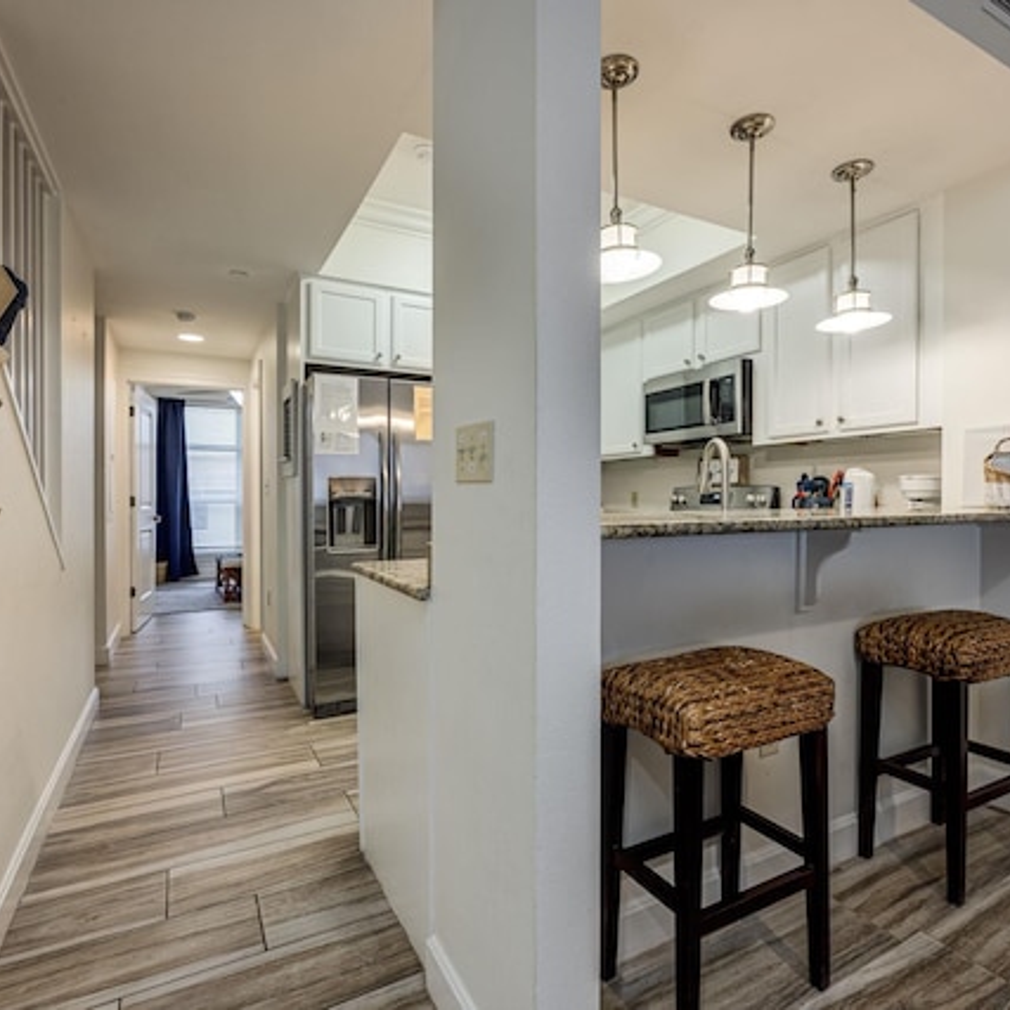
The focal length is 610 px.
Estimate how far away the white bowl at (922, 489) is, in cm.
241.8
